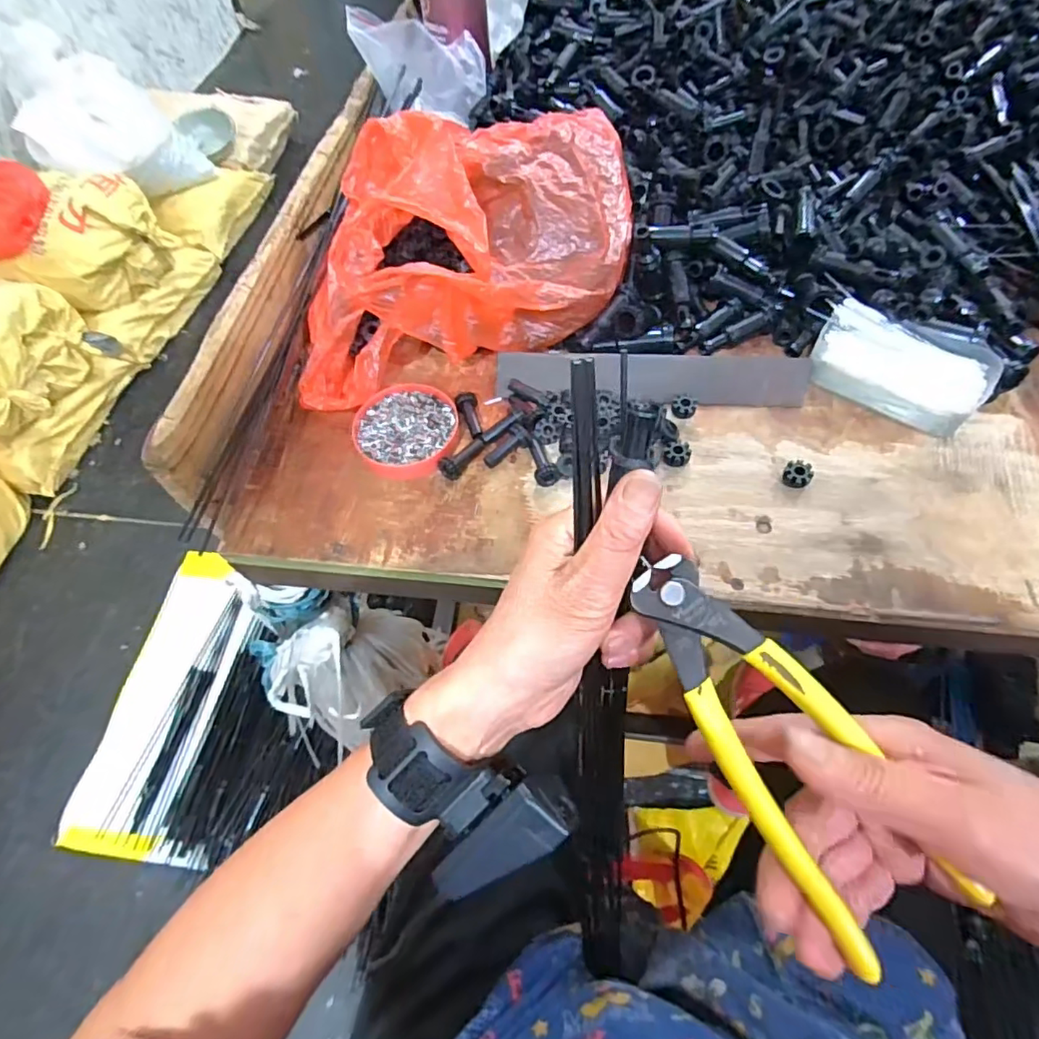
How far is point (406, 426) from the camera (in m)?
0.44
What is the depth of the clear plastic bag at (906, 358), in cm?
43.0
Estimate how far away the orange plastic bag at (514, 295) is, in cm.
46.5
